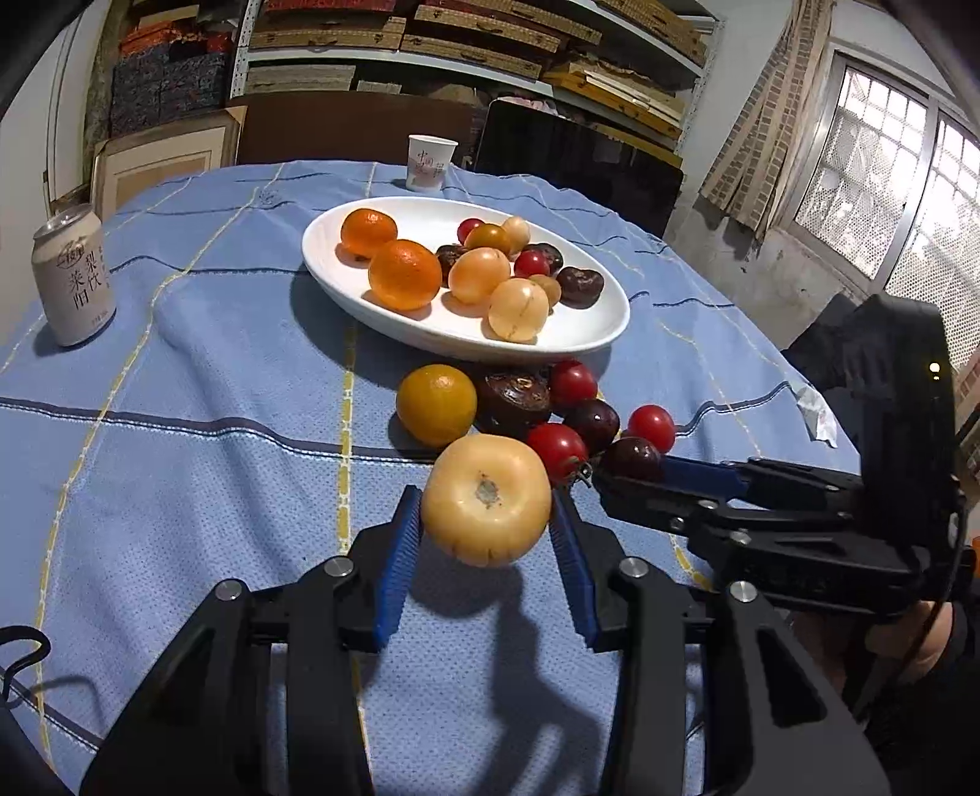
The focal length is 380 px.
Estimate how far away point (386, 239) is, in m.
0.252
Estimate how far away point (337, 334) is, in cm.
21.7
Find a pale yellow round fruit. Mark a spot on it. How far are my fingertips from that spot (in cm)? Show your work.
Where the fingertips would meet: at (483, 501), depth ≈ 13.1 cm
Pale yellow round fruit: at (486, 509), depth ≈ 10.6 cm
Ahead = object depth − fingertip depth = 10.6 − 13.1 = -2.5 cm
Right of the fingertips ≈ 0.1 cm
Down from the fingertips ≈ -0.4 cm
Distance = √(ahead² + right² + down²) = √((-2.5)² + 0.1² + (-0.4)²) = 2.5 cm
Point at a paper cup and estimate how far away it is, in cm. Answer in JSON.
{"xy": [430, 163], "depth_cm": 45.0}
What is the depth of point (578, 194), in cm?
71.0
